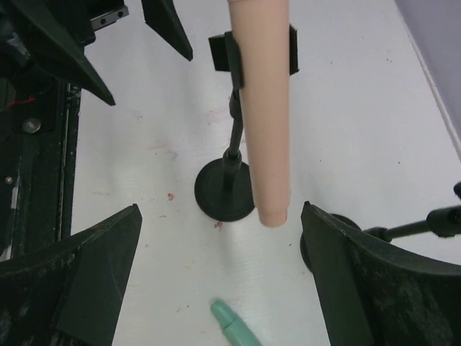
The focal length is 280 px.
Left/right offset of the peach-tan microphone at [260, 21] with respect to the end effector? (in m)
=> From here, 0.022 meters right.
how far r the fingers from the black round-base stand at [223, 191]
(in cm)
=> Close to 32.0 centimeters.
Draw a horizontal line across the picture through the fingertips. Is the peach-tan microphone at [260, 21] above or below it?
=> In the picture, the peach-tan microphone at [260, 21] is above the fingertips.
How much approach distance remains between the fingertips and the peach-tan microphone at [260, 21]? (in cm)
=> 8.2 centimeters ahead.
